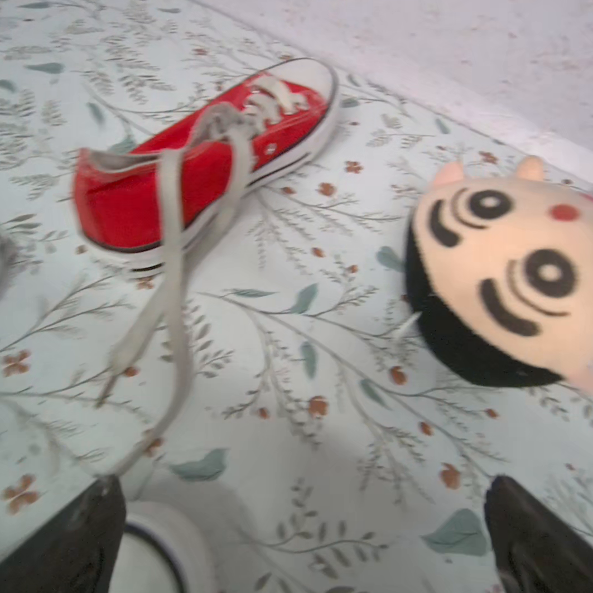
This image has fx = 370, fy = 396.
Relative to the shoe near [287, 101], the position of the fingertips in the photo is lower.
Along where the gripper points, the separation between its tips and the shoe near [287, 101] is 0.246 m.
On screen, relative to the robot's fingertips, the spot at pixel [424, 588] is lower.
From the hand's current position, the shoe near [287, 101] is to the left.
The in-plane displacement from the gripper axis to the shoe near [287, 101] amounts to 0.017 m left and 0.078 m up.
